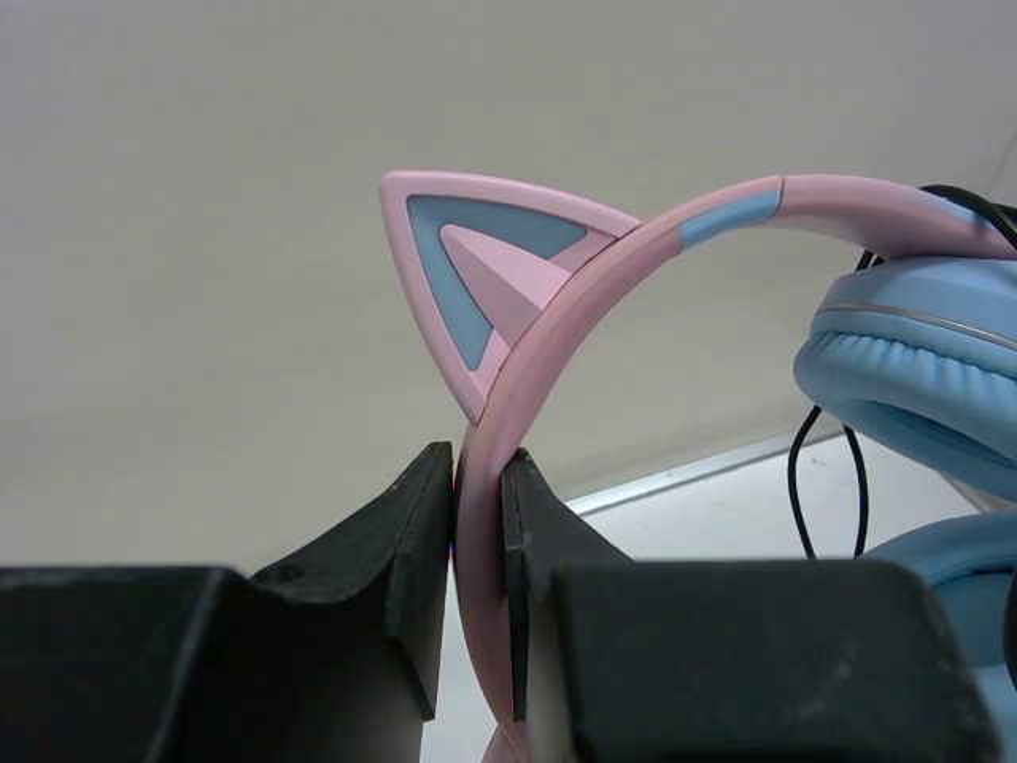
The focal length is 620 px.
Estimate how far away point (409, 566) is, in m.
0.08
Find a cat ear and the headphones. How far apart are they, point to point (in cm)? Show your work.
Cat ear: pixel (485, 247), depth ≈ 12.6 cm
Headphones: pixel (514, 269), depth ≈ 12.7 cm
Offset in the image plane ≈ 0.7 cm
Depth offset = 12.7 - 12.6 = 0.1 cm
Total distance = √(offset in the image plane² + depth offset²) = √(0.7² + 0.1²) = 0.7 cm
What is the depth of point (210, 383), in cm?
48.2
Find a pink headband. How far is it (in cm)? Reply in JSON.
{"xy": [542, 302], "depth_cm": 12.8}
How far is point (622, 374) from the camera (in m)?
0.61
